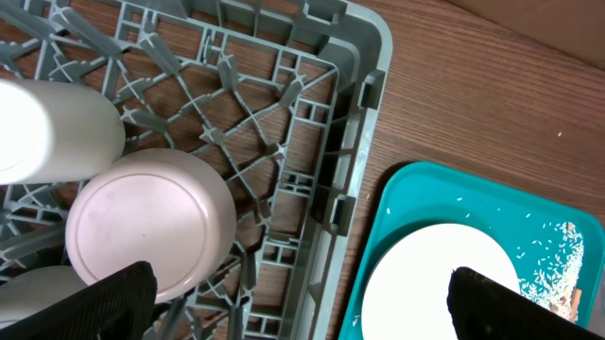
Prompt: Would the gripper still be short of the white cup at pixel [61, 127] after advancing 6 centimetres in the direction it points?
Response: Yes

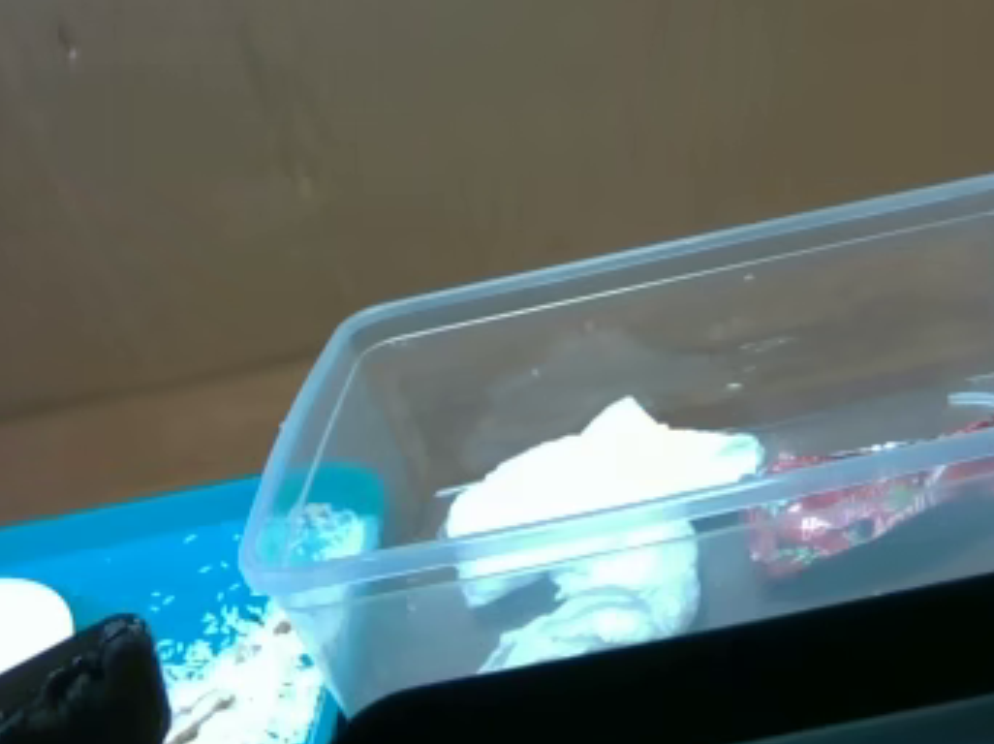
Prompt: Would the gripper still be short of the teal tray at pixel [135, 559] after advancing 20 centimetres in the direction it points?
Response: Yes

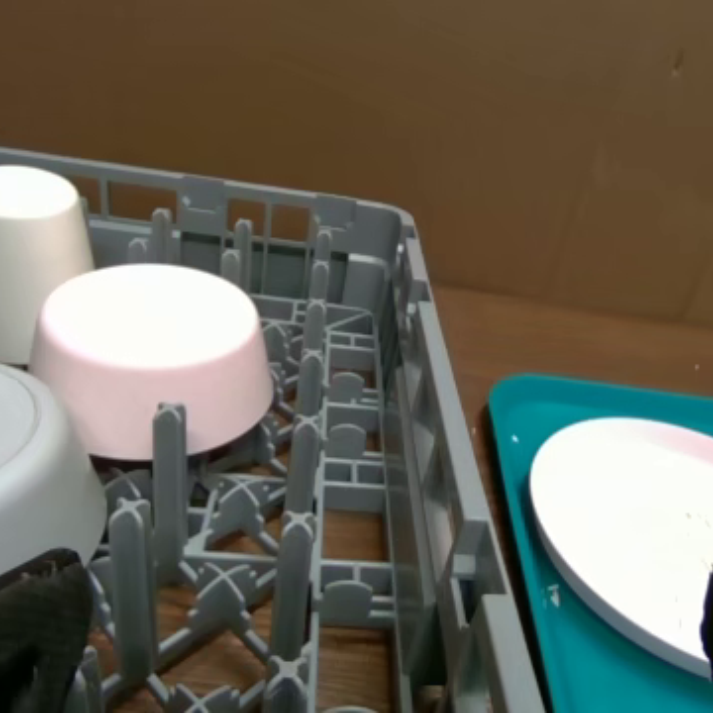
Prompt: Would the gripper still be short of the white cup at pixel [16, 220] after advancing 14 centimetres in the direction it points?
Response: Yes

